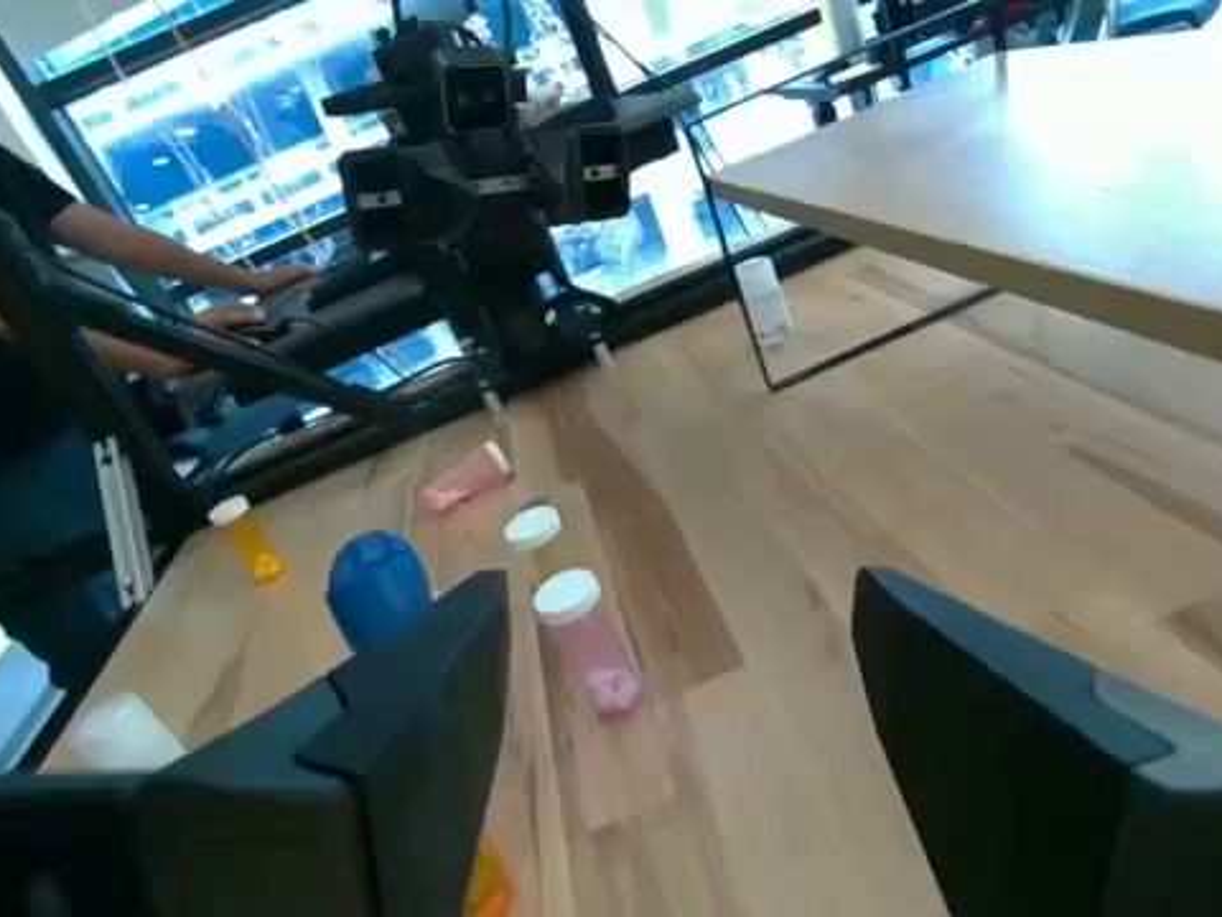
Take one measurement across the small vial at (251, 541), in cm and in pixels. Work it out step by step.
Physical size: about 6.6 cm
Endpoints: (221, 502), (279, 577)
Size in the image = sqrt((279 - 221)^2 + (577 - 502)^2) = 95 px
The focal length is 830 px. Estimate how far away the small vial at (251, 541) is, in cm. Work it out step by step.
Distance from the camera = focal length * physical size / size in the image = 830 * 6.6 / 95 = 57.7 cm
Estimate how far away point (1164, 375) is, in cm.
40.8
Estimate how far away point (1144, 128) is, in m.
0.276
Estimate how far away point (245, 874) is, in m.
0.044
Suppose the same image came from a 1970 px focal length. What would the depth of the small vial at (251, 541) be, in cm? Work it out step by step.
Distance from the camera = focal length * physical size / size in the image = 1970 * 6.6 / 95 = 136.9 cm
